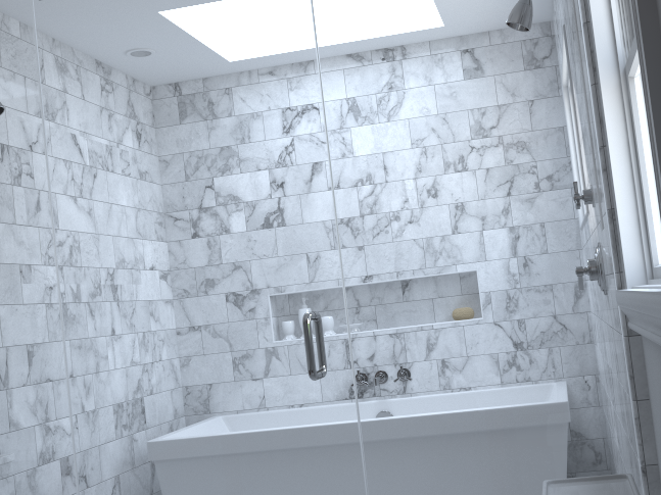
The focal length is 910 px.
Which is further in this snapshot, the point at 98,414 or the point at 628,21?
the point at 98,414

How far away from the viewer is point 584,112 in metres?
5.59

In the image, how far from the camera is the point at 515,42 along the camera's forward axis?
7.46 m

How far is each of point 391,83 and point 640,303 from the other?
598 cm

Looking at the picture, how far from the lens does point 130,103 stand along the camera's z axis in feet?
24.4

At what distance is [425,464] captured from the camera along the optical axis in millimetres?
5330

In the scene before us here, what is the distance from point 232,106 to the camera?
7.47 metres

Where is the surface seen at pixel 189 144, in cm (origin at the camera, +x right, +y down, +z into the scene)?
(-113, -83, 740)

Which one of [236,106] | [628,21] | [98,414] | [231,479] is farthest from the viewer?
[236,106]

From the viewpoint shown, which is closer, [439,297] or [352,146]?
[439,297]

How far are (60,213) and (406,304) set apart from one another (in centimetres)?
249

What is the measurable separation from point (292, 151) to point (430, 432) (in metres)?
2.74

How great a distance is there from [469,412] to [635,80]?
2.72m

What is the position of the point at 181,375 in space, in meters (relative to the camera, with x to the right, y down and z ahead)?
(-1.06, 0.92, 6.60)

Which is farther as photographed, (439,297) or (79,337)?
(439,297)

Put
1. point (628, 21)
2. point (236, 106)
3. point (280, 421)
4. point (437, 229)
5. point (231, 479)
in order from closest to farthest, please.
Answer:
1. point (628, 21)
2. point (231, 479)
3. point (280, 421)
4. point (437, 229)
5. point (236, 106)

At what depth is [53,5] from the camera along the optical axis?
22.8 feet

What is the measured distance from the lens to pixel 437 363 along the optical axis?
629cm

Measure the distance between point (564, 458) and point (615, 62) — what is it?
3.77 metres

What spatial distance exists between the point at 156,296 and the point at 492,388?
8.24ft

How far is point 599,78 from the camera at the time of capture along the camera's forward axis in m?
2.19

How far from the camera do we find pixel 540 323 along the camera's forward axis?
644cm

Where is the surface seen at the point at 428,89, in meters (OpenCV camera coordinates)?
(0.80, -1.28, 7.31)
